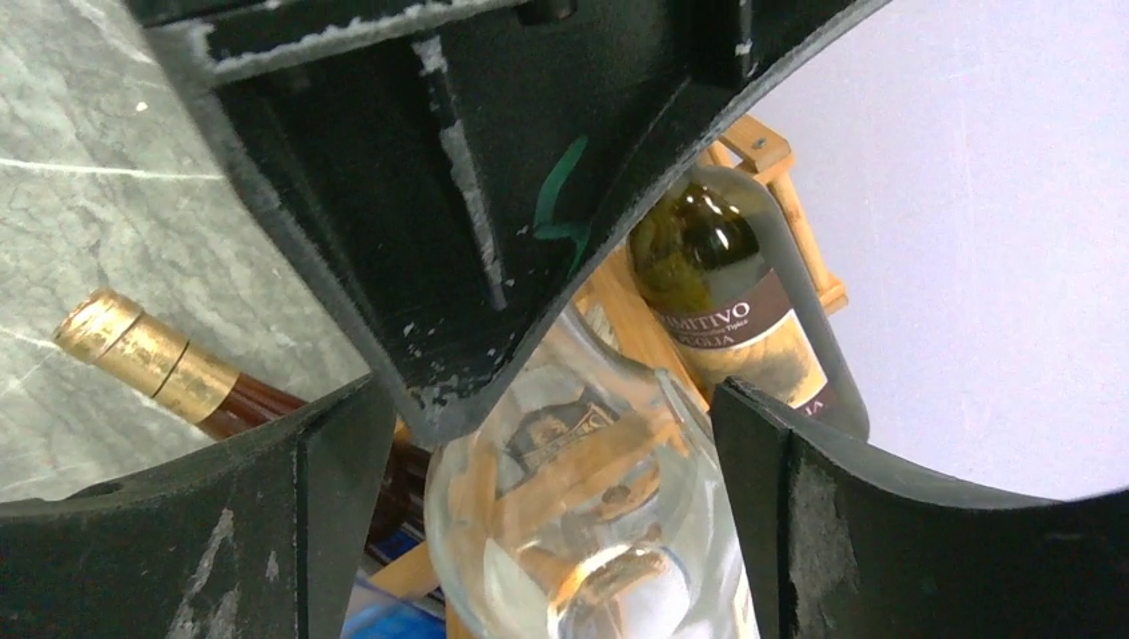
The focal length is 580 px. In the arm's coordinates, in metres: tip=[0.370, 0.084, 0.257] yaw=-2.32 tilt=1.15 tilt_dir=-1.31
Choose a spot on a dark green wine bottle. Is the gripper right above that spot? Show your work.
Dark green wine bottle: at (723, 278)
Where the gripper would land: (213, 355)
Gap right in the picture ≈ 0.120 m
Gap up in the picture ≈ 0.037 m
Picture right, in the arm's axes = (cos(yaw), sin(yaw)) = (cos(-2.32), sin(-2.32)) = (-0.681, -0.732)
Picture up, in the arm's axes = (-sin(yaw), cos(yaw)) = (0.732, -0.681)
Move = gap right · picture right + gap up · picture up = 0.120 · (-0.681, -0.732) + 0.037 · (0.732, -0.681) = (-0.055, -0.113) m
Goal = tip + move = (0.370, 0.084) + (-0.055, -0.113) = (0.315, -0.029) m
Length of the move = √((-0.055)² + (-0.113)²) = 0.126 m
Lined up (within 0.02 m)? 0.126 ≥ 0.02, so no
